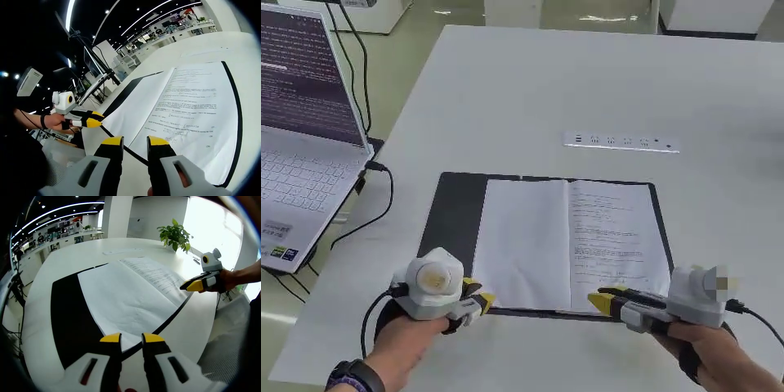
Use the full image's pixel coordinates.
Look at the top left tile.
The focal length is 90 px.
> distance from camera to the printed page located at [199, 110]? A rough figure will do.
Around 0.12 m.
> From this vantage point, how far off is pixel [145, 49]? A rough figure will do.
Around 2.47 m.
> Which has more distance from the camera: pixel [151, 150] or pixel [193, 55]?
Pixel [193, 55].
